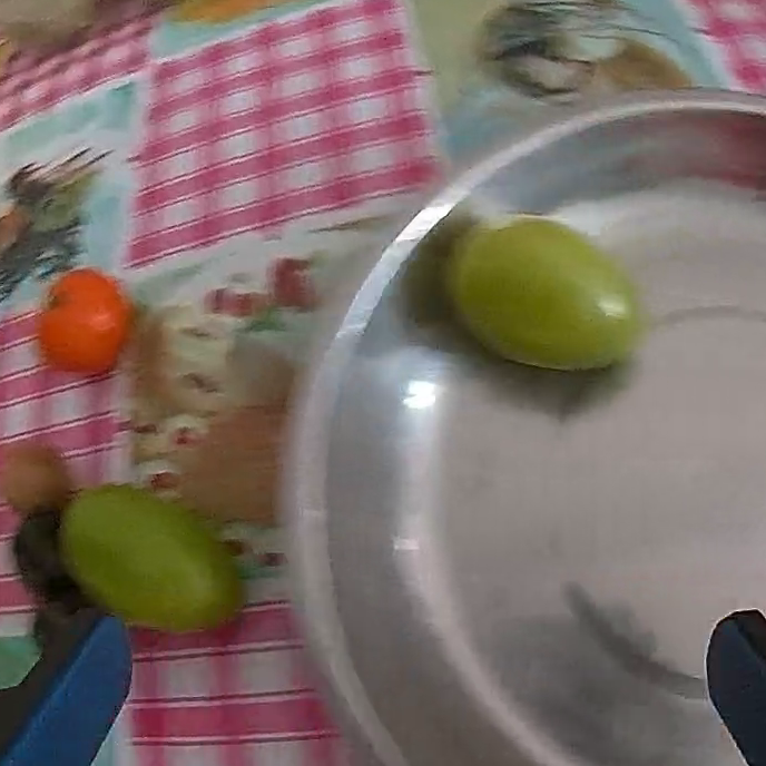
Would the green fruit located at column 547, row 293 turn out narrow enough for fingers spreading to 40 millimetres? -> no
Does the green fruit located at column 547, row 293 have to shift right or left so it's in the horizontal middle of the photo? -> left
